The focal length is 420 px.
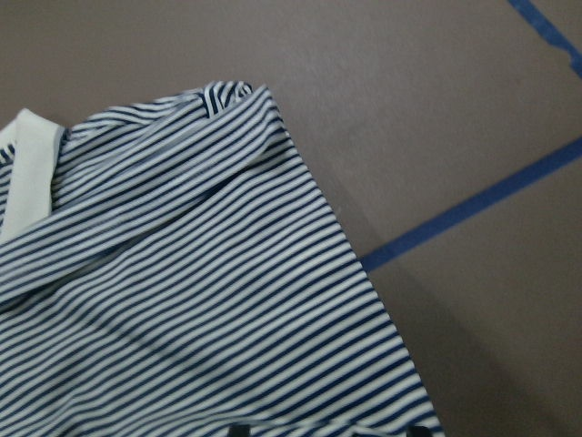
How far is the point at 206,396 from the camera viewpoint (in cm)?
23.2

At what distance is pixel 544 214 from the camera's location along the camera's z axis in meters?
0.23

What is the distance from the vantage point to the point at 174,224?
26.2cm

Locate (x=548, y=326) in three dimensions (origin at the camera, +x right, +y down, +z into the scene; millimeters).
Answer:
(130, 55, 213)

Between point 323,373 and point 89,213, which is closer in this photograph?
point 323,373

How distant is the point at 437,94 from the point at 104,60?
0.25m

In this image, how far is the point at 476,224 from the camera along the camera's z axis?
234 mm

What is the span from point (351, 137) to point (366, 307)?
4.21 inches

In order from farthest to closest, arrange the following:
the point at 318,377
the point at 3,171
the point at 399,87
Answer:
the point at 3,171, the point at 399,87, the point at 318,377

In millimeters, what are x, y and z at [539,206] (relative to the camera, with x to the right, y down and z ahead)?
(135, -6, 229)

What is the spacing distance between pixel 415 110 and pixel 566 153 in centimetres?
8.7

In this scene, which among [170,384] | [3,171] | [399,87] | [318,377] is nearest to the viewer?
[318,377]

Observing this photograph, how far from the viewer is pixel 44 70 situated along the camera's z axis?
335 mm

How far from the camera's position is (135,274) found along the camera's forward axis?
0.26 metres

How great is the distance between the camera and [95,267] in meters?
0.27

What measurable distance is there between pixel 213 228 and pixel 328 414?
12.2 cm

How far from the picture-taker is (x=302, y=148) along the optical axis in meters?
0.27

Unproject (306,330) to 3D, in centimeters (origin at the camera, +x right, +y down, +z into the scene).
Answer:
(0.7, 6.1, 22.6)

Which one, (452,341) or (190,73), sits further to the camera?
(190,73)

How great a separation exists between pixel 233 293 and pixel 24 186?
0.18m

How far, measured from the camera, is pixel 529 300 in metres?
0.22

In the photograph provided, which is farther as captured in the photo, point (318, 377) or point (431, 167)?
point (431, 167)

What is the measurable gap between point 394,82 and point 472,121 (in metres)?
0.05
